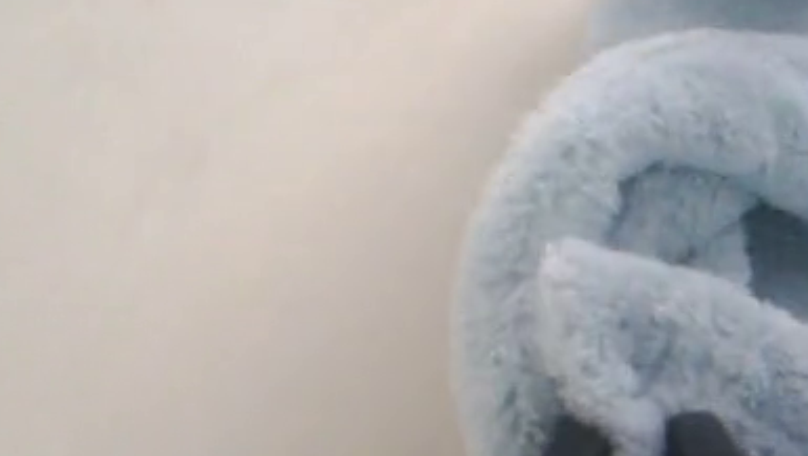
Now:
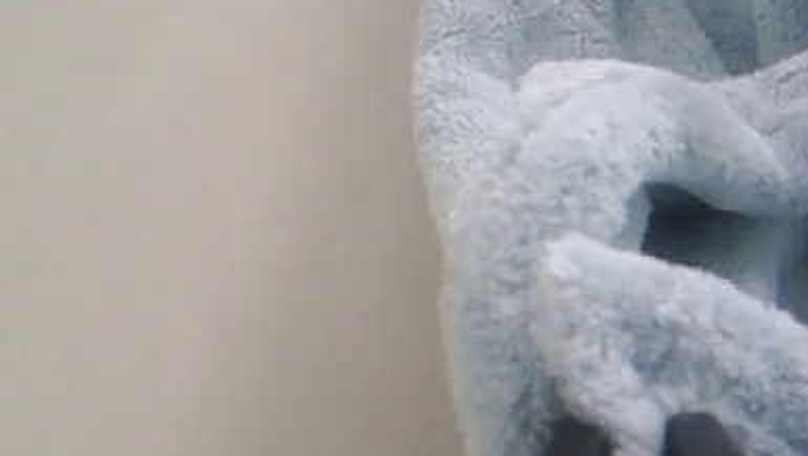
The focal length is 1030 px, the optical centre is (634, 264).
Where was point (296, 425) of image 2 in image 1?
out of view
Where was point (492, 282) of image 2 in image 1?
moved
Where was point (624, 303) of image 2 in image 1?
moved
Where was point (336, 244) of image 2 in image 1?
out of view
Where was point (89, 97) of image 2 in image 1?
out of view
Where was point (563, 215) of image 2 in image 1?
moved
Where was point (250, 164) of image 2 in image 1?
out of view
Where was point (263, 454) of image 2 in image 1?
out of view
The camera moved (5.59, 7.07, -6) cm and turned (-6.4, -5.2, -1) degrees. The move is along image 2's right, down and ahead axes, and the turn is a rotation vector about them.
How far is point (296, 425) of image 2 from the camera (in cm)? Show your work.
Match in image 1: out of view, so can't triangulate
Estimated depth ≈ 25.0 cm
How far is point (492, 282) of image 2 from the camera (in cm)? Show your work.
Match in image 1: it moved, so can't triangulate
Estimated depth ≈ 13.7 cm
